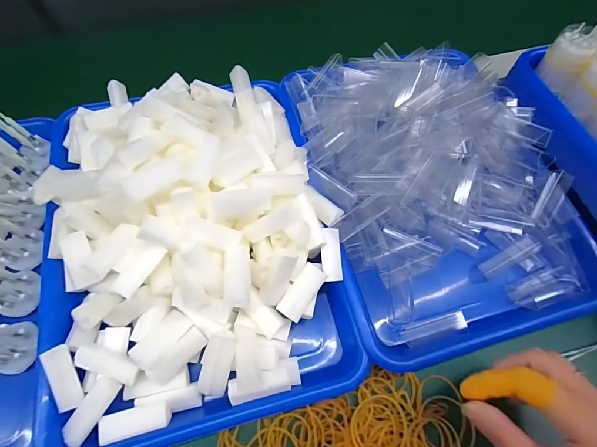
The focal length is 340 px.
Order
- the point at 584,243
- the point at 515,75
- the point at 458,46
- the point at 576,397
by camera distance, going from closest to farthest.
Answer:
the point at 576,397 < the point at 584,243 < the point at 515,75 < the point at 458,46

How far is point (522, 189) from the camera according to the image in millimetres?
348

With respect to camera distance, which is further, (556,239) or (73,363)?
(556,239)

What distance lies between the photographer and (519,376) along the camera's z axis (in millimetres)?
222

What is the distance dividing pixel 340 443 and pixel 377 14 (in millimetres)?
1888

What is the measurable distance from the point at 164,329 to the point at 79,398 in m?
0.075

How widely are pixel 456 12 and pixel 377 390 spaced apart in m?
1.778

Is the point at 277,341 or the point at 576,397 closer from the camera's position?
the point at 576,397

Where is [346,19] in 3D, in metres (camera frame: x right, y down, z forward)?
(0.258, -1.105, 1.828)

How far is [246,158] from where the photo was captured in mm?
305

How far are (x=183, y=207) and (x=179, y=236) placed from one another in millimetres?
23

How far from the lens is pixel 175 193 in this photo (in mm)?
269

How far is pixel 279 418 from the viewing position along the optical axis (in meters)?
0.277

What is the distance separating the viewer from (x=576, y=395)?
0.691ft

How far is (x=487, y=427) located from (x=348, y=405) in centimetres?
9.9

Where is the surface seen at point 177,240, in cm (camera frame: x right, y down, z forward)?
(-9.3, 1.3, 26.5)

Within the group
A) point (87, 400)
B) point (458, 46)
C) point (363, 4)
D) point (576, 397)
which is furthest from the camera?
point (363, 4)

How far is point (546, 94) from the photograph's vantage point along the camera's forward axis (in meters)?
0.362

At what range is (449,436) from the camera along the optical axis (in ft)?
0.909

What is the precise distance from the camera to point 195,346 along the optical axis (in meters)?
0.276

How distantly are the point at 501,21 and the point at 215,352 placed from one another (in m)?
1.791

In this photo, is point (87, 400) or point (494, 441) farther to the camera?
point (87, 400)

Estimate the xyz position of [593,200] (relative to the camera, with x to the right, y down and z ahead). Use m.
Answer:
(0.291, -0.023, 0.334)
